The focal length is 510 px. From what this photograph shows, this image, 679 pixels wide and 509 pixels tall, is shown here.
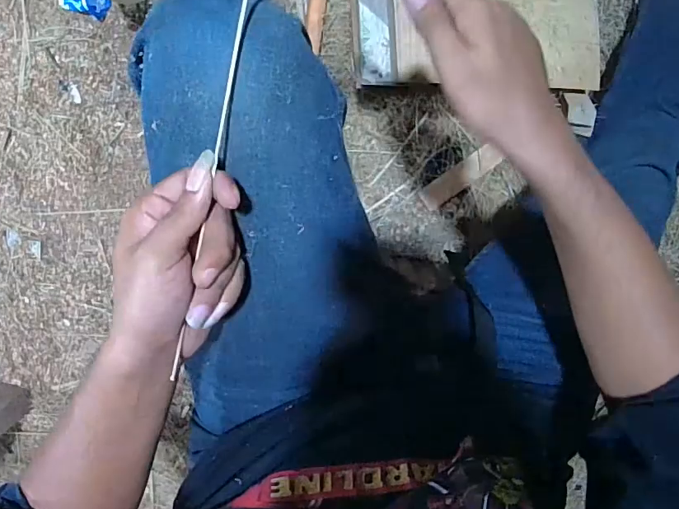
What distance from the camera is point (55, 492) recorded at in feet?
1.045

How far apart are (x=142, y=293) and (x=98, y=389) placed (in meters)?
0.089

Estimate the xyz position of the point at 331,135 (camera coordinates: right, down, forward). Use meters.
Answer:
(-0.004, -0.082, 0.349)

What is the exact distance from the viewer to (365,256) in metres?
0.435

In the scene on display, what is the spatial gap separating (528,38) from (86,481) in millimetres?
438

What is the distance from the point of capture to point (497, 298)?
1.614 feet

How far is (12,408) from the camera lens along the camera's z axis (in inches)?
31.27

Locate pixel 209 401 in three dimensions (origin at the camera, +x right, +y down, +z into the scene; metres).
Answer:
(-0.115, 0.139, 0.452)

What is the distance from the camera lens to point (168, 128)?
307 mm

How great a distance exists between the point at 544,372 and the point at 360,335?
0.192m

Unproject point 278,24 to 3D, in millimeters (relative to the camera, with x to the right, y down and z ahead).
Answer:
(-33, -146, 302)

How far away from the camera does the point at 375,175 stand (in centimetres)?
79.4

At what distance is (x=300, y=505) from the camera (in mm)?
324

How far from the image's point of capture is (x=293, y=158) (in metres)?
0.325

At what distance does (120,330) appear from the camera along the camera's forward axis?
283mm

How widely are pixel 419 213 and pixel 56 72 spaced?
26.74 inches
